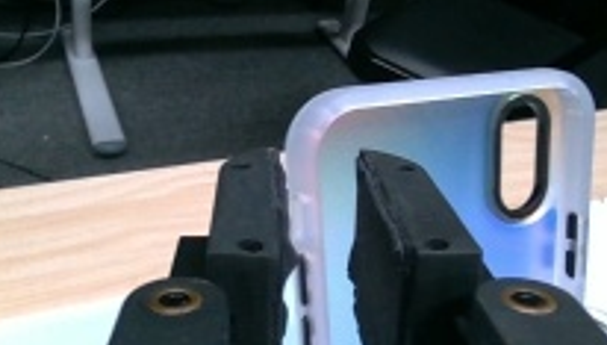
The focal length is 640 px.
[request] I'd like the distance from the camera to the point at <69, 204>. No need to be exact.
[reply] 0.3 meters.
[request] By what amount is the point at <257, 54> deeper than the point at <86, 63>?
a) 0.1 meters
b) 0.3 meters
[reply] b
[request] how far is it the point at <299, 33> to the point at <257, 54>
a) 0.4 meters
b) 0.2 meters
[reply] b
[request] Can you see whether the point at <570, 178> or the point at <1, 116> is farther from the camera?
a) the point at <1, 116>
b) the point at <570, 178>
[reply] a
[request] camera to the point at <299, 33> distance pls
a) 3.4 meters
b) 1.9 meters
[reply] b
[request] Is the point at <552, 305> less than 0.13 meters out from the lens?
a) No
b) Yes
[reply] b
[request] What distance is there between the point at <570, 178> and the point at <69, 204>?
a) 0.5 meters
b) 0.2 meters
[reply] b
